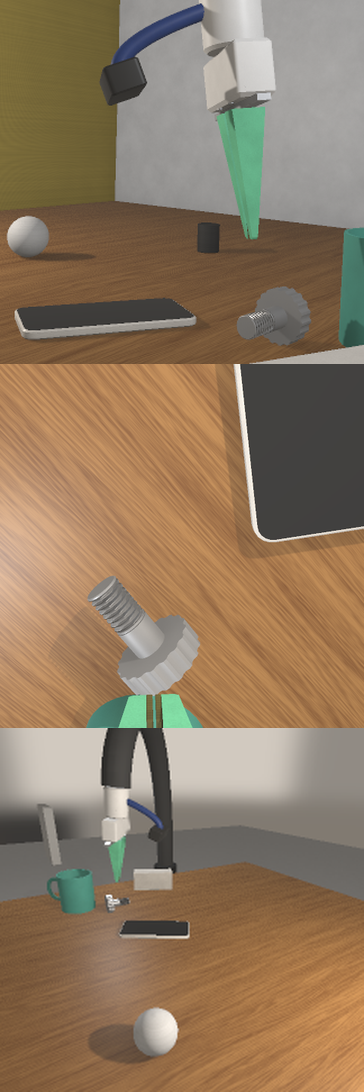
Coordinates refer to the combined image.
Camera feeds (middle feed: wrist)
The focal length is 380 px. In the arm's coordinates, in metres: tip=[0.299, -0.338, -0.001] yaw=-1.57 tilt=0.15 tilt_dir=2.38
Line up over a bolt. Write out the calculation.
Bolt: at (146, 640)
Spot straight below the gripper: (165, 588)
Offset right in the picture: about -0.009 m
Offset up in the picture: about -0.014 m
Picture right, in the arm's axes = (cos(yaw), sin(yaw)) = (cos(-1.57), sin(-1.57)) = (0.001, -1.000)
Picture up, in the arm's axes = (-sin(yaw), cos(yaw)) = (1.000, 0.001)
Move = offset right * picture right + offset up * picture up = -0.009 * (0.001, -1.000) + (-0.014) * (1.000, 0.001) = (-0.014, 0.009) m
Target = tip + move = (0.299, -0.338) + (-0.014, 0.009) = (0.285, -0.329) m
Distance to move = sqrt((-0.014)^2 + 0.009^2) = 0.017 m
Lined up already (within 0.02 m)? 0.017 < 0.02, so yes
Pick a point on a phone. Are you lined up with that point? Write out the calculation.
Phone: at (324, 446)
Spot straight below the gripper: (165, 588)
Offset right in the picture: about 0.079 m
Offset up in the picture: about 0.082 m
Picture right, in the arm's axes = (cos(yaw), sin(yaw)) = (cos(-1.57), sin(-1.57)) = (0.001, -1.000)
Picture up, in the arm's axes = (-sin(yaw), cos(yaw)) = (1.000, 0.001)
Move = offset right * picture right + offset up * picture up = 0.079 * (0.001, -1.000) + 0.082 * (1.000, 0.001) = (0.082, -0.079) m
Target = tip + move = (0.299, -0.338) + (0.082, -0.079) = (0.381, -0.417) m
Distance to move = sqrt(0.082^2 + (-0.079)^2) = 0.114 m
Lined up (within 0.02 m)? 0.114 >= 0.02, so no
